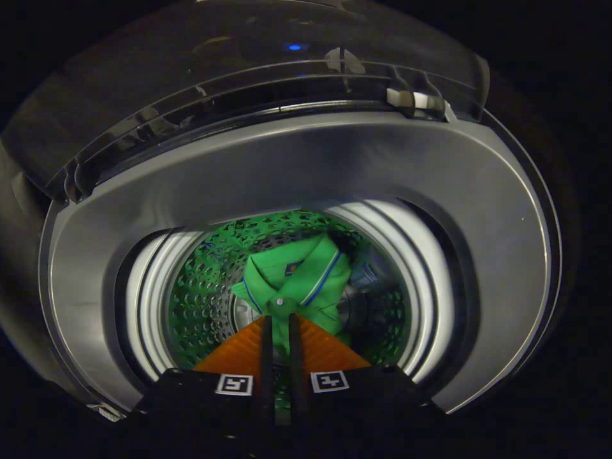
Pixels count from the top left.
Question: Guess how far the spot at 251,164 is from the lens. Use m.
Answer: 0.089

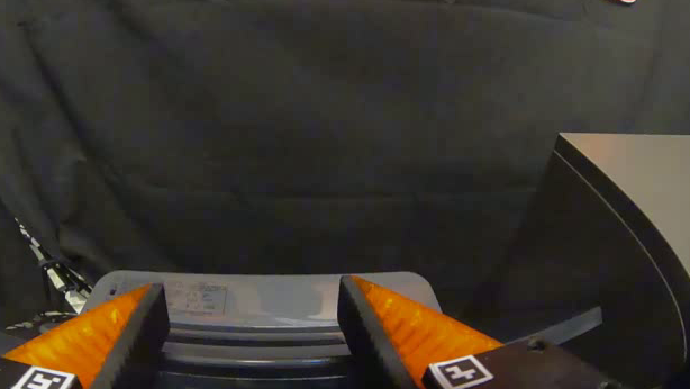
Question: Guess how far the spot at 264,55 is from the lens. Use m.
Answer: 0.450

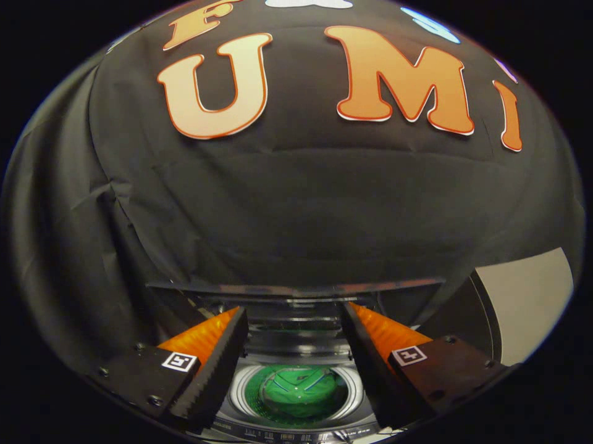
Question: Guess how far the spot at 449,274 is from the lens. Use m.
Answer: 0.575

